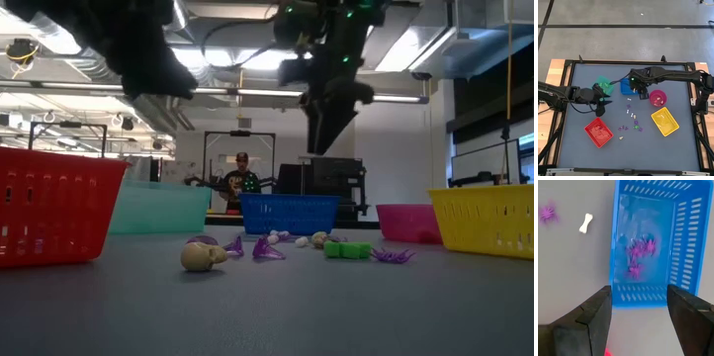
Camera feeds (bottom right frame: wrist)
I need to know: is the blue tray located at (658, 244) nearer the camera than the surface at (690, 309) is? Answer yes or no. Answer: no
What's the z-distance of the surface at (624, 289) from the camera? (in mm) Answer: 215 mm
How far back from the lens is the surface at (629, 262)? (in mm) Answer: 227 mm
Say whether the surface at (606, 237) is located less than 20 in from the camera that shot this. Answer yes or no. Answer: yes
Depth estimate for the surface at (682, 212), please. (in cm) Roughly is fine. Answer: 22 cm
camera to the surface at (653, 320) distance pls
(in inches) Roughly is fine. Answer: 10 in
